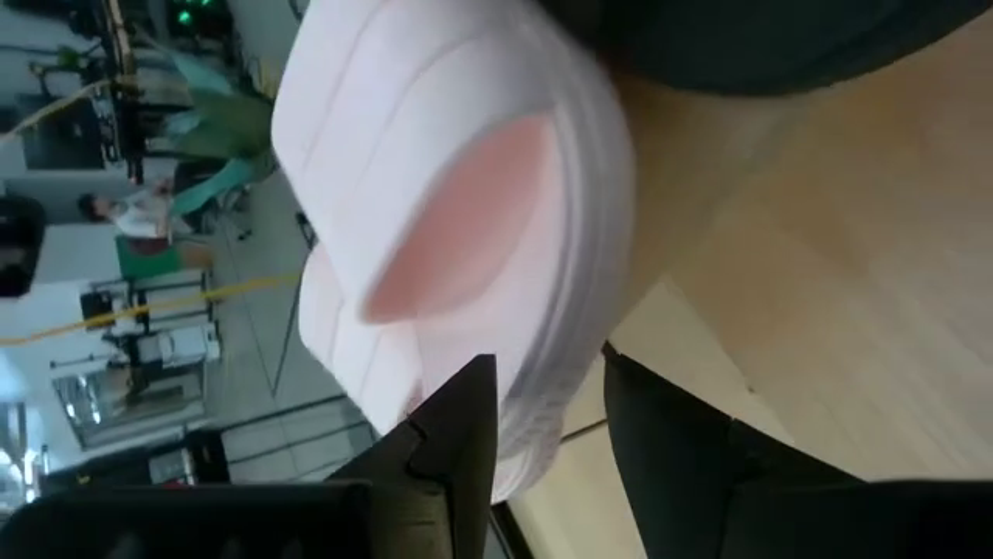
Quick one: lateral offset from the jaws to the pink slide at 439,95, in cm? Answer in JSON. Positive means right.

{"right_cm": -2.6}

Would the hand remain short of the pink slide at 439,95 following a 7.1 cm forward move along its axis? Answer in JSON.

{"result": false}

